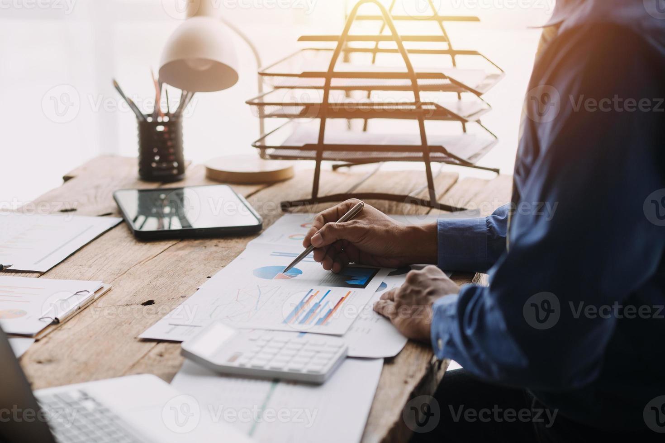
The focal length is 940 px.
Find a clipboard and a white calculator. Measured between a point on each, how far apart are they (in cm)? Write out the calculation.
Clipboard: pixel (65, 313), depth: about 93.5 cm
White calculator: pixel (266, 353), depth: about 85.5 cm
Difference across the image: about 20.8 cm
Depth difference = 93.5 - 85.5 = 8.0 cm
Distance = sqrt(difference across the image^2 + depth difference^2) = sqrt(20.8^2 + 8.0^2) = 22.3 cm
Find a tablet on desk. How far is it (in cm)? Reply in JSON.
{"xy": [187, 212], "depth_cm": 124.6}
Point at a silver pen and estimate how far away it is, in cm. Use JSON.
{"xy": [340, 220], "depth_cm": 110.1}
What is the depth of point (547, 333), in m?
0.804
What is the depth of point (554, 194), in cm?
79.4
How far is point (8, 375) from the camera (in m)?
0.721
